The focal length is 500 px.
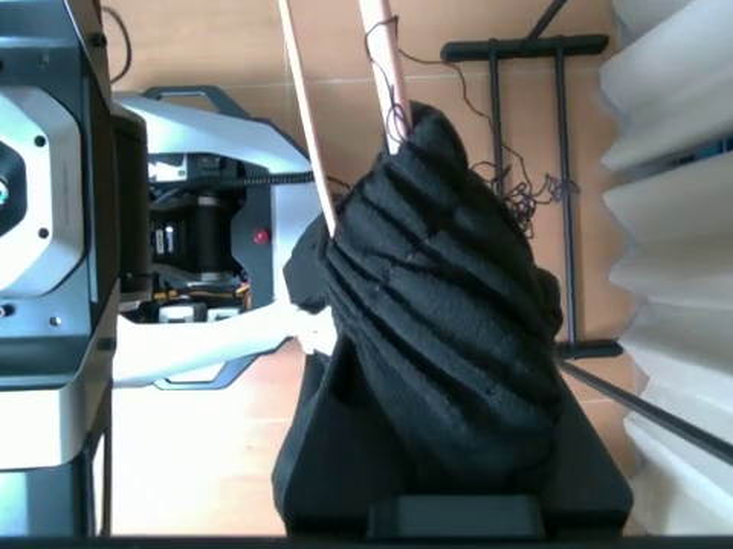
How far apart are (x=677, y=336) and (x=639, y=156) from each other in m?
0.397

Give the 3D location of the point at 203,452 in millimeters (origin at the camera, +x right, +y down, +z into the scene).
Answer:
(-379, 416, 1163)

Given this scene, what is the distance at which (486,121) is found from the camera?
120.5 cm

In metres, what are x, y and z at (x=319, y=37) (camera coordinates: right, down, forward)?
(-0.111, -0.575, 1.193)

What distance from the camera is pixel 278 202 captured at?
3.056 ft

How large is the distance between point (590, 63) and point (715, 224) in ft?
1.797

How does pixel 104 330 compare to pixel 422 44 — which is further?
pixel 422 44

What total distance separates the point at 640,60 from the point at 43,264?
1144 mm

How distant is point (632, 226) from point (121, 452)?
1.317m

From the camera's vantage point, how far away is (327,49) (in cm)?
119.3

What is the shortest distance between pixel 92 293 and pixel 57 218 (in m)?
0.054

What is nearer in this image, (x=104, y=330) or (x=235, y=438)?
(x=104, y=330)

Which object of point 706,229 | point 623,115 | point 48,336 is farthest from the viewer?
point 623,115

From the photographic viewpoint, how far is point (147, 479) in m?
1.164

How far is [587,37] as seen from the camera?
1157 millimetres

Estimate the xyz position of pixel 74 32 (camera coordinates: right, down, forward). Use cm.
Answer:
(-19.6, -16.3, 33.6)

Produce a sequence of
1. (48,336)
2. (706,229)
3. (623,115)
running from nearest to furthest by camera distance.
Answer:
(48,336) < (706,229) < (623,115)

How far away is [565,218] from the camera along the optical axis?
1.180 m

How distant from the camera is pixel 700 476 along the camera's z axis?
94.7cm

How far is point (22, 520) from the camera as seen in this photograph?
1.028ft

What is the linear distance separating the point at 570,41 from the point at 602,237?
47.9 cm

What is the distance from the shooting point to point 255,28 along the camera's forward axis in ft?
3.886

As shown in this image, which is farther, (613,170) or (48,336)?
(613,170)
